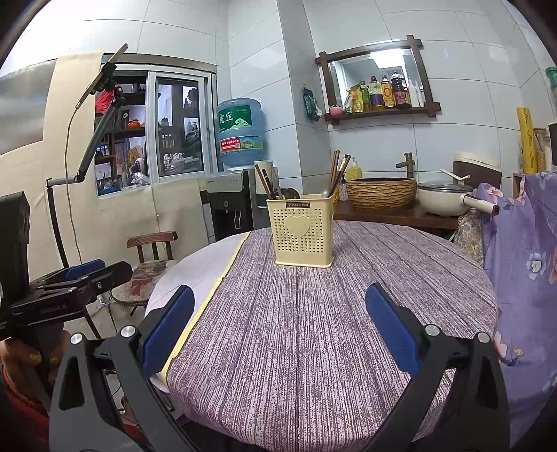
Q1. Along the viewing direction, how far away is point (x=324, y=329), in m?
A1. 0.270

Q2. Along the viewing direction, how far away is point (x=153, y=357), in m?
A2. 0.062

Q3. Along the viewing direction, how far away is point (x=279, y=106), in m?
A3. 1.089

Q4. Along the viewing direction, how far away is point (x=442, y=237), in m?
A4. 0.715

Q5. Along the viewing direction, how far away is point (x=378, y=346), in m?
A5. 0.215

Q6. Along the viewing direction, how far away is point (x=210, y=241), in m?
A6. 1.279

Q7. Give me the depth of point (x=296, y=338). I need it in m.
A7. 0.259

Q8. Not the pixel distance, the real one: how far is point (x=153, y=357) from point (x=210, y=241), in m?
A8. 1.274

